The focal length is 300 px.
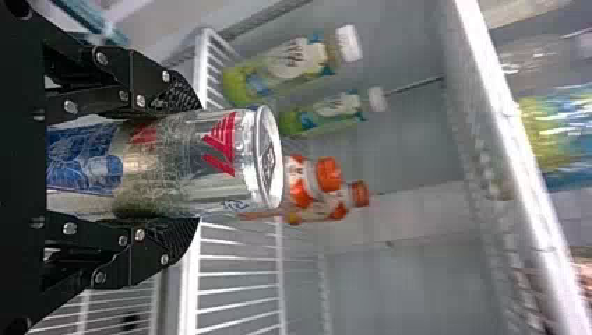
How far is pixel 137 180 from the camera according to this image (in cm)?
14.6

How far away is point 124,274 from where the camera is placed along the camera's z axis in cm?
11.9

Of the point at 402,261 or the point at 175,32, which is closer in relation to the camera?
the point at 175,32

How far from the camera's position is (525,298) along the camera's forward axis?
292 mm

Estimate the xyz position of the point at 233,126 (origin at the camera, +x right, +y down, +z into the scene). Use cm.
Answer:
(-3.1, -1.9, 14.2)

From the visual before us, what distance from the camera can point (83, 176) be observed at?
0.486ft

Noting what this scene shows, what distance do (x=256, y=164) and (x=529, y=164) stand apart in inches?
6.69

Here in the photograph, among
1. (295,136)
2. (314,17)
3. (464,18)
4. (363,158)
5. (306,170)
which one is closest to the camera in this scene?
(464,18)

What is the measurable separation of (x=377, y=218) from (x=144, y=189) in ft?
1.54

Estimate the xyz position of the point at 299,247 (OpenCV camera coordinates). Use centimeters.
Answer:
(-0.2, 15.3, 56.8)

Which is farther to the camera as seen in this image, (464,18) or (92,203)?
(464,18)

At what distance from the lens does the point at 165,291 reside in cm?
76.5

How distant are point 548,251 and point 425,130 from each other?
429mm

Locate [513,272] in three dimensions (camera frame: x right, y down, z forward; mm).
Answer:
(219, 110, 309)

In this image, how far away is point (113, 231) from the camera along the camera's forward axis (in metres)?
0.11

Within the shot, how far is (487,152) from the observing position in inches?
12.87

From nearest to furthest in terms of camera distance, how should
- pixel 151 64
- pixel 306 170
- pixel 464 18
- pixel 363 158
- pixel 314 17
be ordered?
1. pixel 151 64
2. pixel 464 18
3. pixel 306 170
4. pixel 314 17
5. pixel 363 158

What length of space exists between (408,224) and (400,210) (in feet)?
0.09

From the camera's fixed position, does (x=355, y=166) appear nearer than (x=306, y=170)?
No

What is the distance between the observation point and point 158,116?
153 millimetres

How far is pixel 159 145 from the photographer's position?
0.15 meters

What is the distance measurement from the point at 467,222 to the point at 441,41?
0.28 meters
